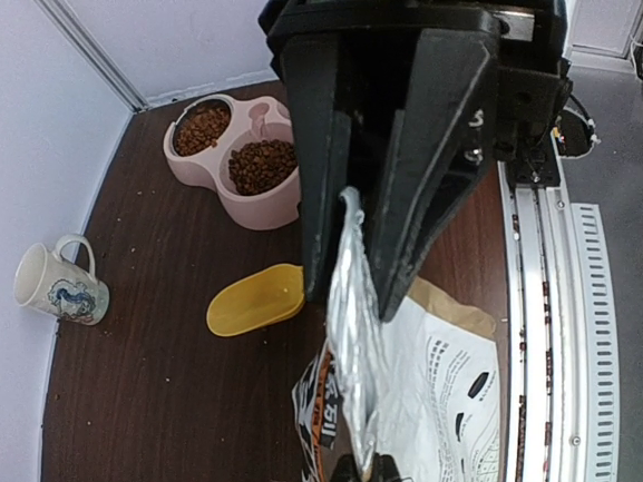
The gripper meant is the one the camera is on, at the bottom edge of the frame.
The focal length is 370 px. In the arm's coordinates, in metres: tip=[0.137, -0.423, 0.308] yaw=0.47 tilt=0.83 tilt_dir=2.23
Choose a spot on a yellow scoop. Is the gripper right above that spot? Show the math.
Yellow scoop: at (264, 299)
Going straight down, the gripper lands at: (420, 435)
Gap right in the picture ≈ -0.167 m
Gap up in the picture ≈ 0.146 m
Picture right, in the arm's axes = (cos(yaw), sin(yaw)) = (cos(0.47), sin(0.47)) = (0.892, 0.453)
Picture up, in the arm's axes = (-sin(yaw), cos(yaw)) = (-0.453, 0.892)
Move = gap right * picture right + gap up * picture up = -0.167 * (0.892, 0.453) + 0.146 * (-0.453, 0.892) = (-0.215, 0.055) m
Goal = tip + move = (0.137, -0.423) + (-0.215, 0.055) = (-0.078, -0.368) m
Length of the move = sqrt((-0.215)^2 + 0.055^2) = 0.222 m
Lined up (within 0.02 m)? 0.222 >= 0.02, so no
